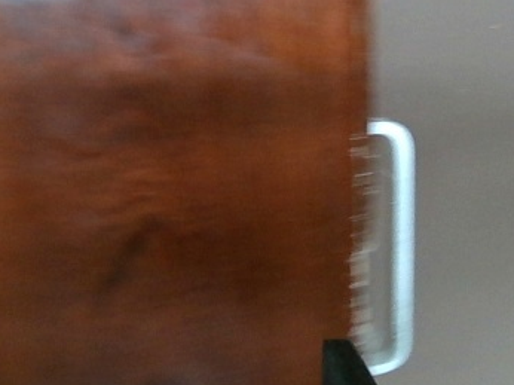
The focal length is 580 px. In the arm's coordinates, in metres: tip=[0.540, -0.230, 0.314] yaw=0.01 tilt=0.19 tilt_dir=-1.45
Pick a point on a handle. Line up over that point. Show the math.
Handle: pixel (403, 247)
Going straight down, the gripper lands at: (162, 202)
Offset right in the image: about 0.207 m
Offset up in the image: about -0.138 m
Image right, in the arm's axes = (cos(yaw), sin(yaw)) = (cos(0.01), sin(0.01)) = (1.000, 0.010)
Image up, in the arm's axes = (-sin(yaw), cos(yaw)) = (-0.010, 1.000)
Move = offset right * image right + offset up * image up = 0.207 * (1.000, 0.010) + (-0.138) * (-0.010, 1.000) = (0.208, -0.136) m
Target = tip + move = (0.540, -0.230) + (0.208, -0.136) = (0.748, -0.366) m
Distance to move = sqrt(0.208^2 + (-0.136)^2) = 0.249 m
Lined up to begin with (within 0.02 m)? 0.249 >= 0.02, so no
